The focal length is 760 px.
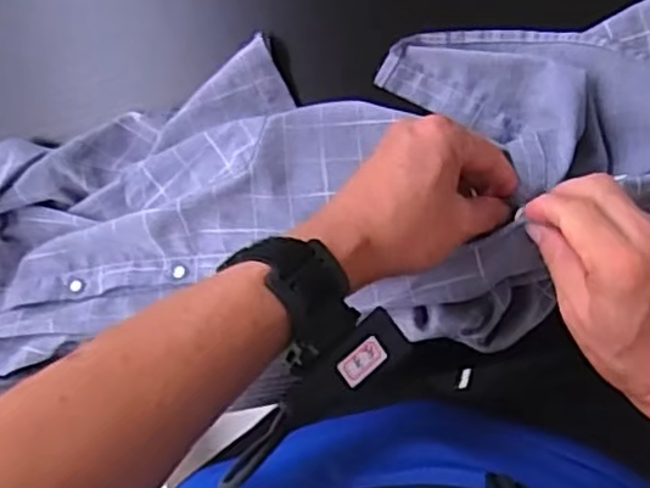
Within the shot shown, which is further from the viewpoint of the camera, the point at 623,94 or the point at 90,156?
the point at 90,156

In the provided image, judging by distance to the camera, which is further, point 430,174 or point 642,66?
point 642,66

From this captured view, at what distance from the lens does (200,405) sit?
1.141 ft

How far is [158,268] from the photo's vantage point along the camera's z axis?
22.13 inches

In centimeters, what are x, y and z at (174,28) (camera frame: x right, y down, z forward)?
(-23.8, -34.3, 120.8)

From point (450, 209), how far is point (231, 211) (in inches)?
7.18

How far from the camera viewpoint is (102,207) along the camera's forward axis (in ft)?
1.904

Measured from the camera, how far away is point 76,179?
57.6cm

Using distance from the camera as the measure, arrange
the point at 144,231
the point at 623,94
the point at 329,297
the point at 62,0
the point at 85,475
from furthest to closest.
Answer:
the point at 62,0, the point at 144,231, the point at 623,94, the point at 329,297, the point at 85,475

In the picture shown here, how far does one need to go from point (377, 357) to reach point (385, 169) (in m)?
0.102

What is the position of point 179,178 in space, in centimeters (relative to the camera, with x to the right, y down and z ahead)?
(-10.3, -4.8, 55.4)

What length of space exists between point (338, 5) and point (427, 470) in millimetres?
963

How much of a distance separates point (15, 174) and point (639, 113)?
45.0 centimetres

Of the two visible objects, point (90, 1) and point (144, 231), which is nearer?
point (144, 231)

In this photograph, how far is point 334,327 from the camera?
0.398 metres

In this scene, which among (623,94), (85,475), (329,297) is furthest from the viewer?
(623,94)

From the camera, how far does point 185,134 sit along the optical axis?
0.562 m

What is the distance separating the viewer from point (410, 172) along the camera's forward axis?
0.411 meters

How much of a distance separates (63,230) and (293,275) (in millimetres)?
281

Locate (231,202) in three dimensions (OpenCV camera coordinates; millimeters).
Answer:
(-64, -29, 534)

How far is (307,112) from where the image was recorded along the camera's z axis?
21.08 inches

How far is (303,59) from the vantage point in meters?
1.273

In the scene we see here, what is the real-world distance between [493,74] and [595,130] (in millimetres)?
82
